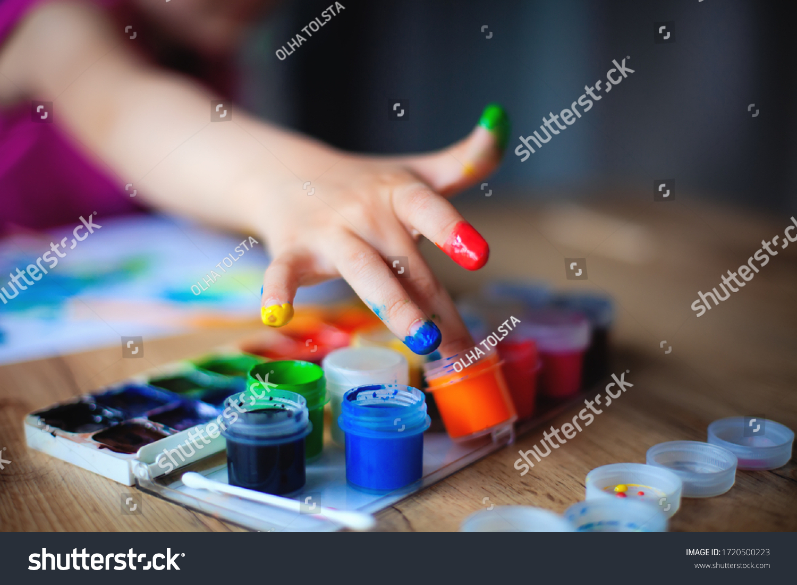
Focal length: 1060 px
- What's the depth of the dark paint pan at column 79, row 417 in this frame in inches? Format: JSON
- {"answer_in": 16.6}
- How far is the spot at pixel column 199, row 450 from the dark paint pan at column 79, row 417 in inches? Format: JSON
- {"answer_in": 2.2}
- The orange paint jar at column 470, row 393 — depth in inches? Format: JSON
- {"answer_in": 16.2}
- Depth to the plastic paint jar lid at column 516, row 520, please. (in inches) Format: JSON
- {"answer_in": 13.9}
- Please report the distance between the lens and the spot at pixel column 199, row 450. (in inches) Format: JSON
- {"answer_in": 15.8}
